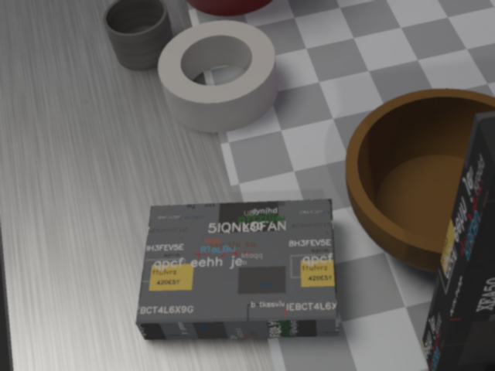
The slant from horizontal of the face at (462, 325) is 90°.
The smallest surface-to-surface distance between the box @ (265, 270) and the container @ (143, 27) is 0.091 m.
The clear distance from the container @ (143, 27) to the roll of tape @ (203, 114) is 0.009 m.
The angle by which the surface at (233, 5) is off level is 73°.
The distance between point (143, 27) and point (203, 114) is 0.078 m.
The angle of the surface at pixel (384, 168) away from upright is 38°.
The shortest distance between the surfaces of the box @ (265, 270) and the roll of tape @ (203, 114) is 0.048 m.
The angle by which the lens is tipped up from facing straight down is 37°.
